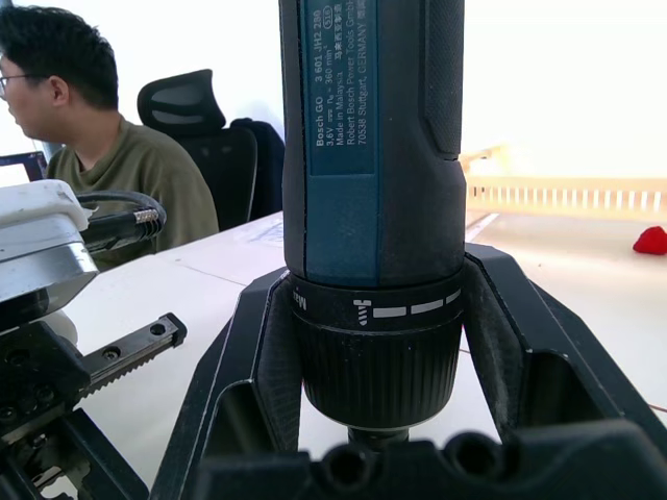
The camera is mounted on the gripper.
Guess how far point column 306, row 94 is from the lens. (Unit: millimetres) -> Around 69 mm
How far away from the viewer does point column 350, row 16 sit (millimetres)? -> Around 64 mm
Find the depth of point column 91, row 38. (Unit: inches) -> Around 31.0 in
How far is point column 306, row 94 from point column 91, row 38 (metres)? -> Around 0.951 m
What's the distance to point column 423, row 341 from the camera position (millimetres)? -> Around 76 mm
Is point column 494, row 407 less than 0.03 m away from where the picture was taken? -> Nope
